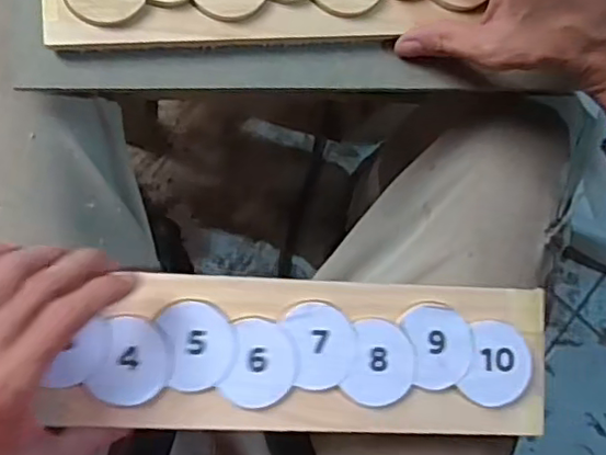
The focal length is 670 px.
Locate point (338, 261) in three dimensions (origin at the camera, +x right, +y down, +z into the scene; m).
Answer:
(0.024, 0.024, 0.500)

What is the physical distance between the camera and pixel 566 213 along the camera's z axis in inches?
17.41

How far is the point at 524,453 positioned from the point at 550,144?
652mm

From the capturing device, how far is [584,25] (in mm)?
331

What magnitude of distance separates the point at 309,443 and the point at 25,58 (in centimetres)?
29.7

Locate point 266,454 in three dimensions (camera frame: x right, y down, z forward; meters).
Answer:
(-0.024, 0.143, 0.434)

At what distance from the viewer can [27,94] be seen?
36.1 cm

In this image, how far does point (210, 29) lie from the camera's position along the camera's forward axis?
0.357 metres

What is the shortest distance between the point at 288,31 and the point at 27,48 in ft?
0.471

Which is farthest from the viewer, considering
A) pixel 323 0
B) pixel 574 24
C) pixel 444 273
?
pixel 444 273

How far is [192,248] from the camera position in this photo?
875 mm

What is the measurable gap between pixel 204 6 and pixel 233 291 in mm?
156

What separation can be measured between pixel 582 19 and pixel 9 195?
316mm

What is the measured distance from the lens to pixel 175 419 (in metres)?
0.355

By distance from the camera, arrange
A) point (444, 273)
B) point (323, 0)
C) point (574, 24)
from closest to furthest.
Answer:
point (574, 24), point (323, 0), point (444, 273)

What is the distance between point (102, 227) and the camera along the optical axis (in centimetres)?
39.9

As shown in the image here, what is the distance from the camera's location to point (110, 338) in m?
0.345

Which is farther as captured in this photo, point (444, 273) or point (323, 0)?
point (444, 273)

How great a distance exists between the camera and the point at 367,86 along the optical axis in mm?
378

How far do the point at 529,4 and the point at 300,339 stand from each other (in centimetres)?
20.7

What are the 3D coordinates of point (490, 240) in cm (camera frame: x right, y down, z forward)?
(11.5, 0.7, 42.6)

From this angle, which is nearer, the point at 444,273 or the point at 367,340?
the point at 367,340
